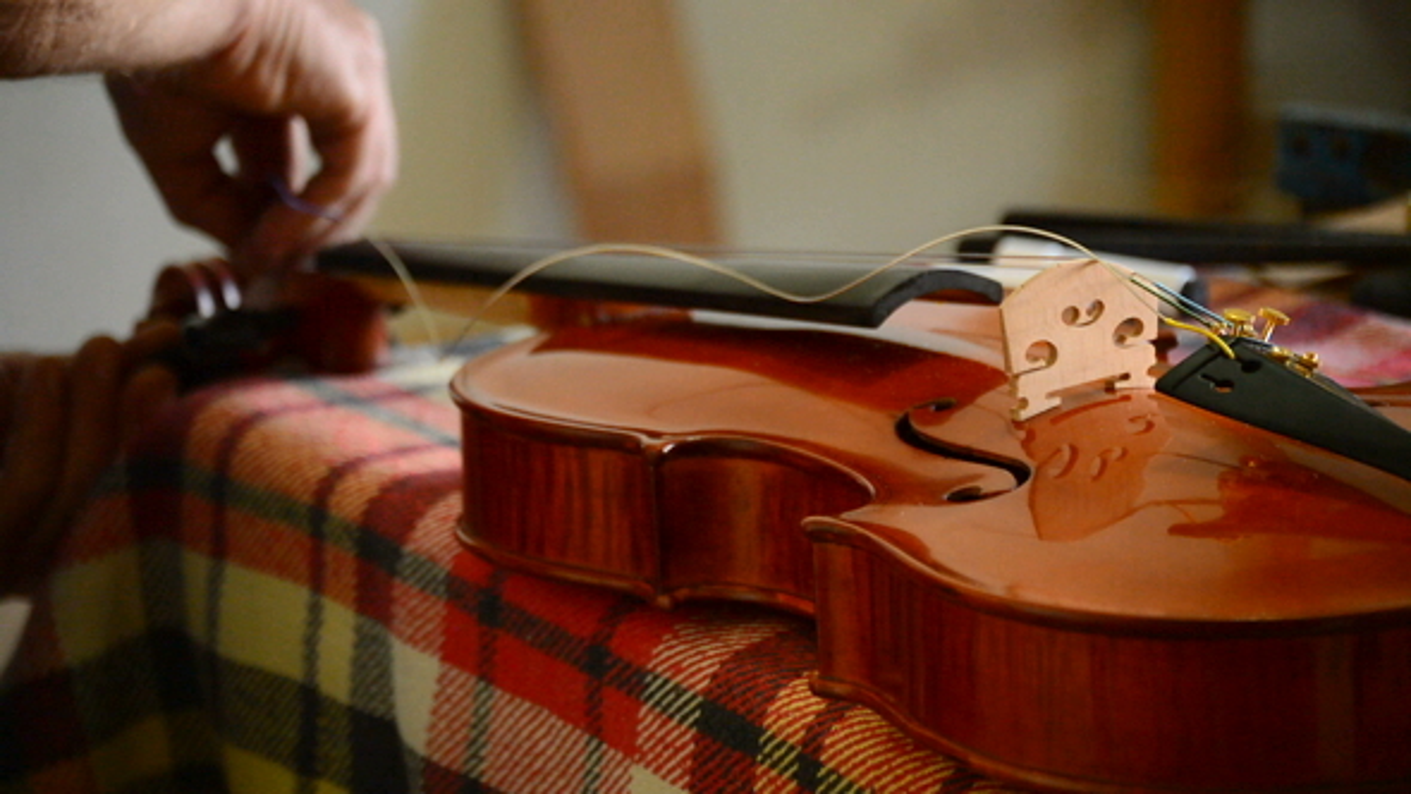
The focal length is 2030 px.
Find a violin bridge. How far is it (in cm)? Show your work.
Location: (1074, 336)
Opposite edges: (1005, 367), (1146, 302)
Size in pixels = √((1146 - 1005)² + (367 - 302)²) = 155 px
Physical size ≈ 4.1 cm
Depth = focal length × physical size / size in pixels = 2030 × 4.1 / 155 = 53.7 cm
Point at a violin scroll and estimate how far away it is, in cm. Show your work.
Location: (266, 321)
Opposite edges: (149, 309), (386, 333)
Size in pixels = √((386 - 149)² + (333 - 309)²) = 238 px
Physical size ≈ 9.4 cm
Depth = focal length × physical size / size in pixels = 2030 × 9.4 / 238 = 80.2 cm
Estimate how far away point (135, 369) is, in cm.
78.3
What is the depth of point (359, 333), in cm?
80.5
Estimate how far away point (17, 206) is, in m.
1.04
